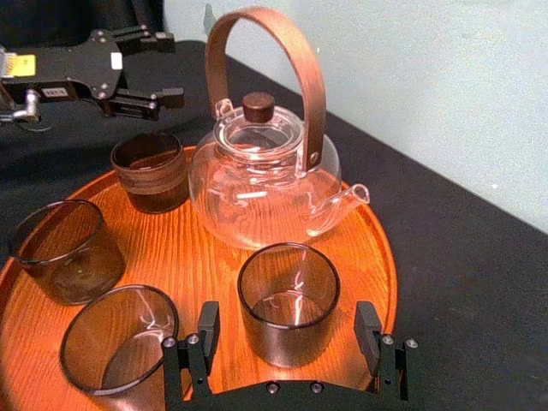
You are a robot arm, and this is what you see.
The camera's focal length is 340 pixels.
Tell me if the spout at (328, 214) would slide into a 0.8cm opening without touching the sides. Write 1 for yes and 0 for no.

0

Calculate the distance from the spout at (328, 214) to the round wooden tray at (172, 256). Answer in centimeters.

approximately 14.8cm

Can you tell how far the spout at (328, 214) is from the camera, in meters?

approximately 0.270m

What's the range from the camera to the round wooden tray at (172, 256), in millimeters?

approximately 310mm

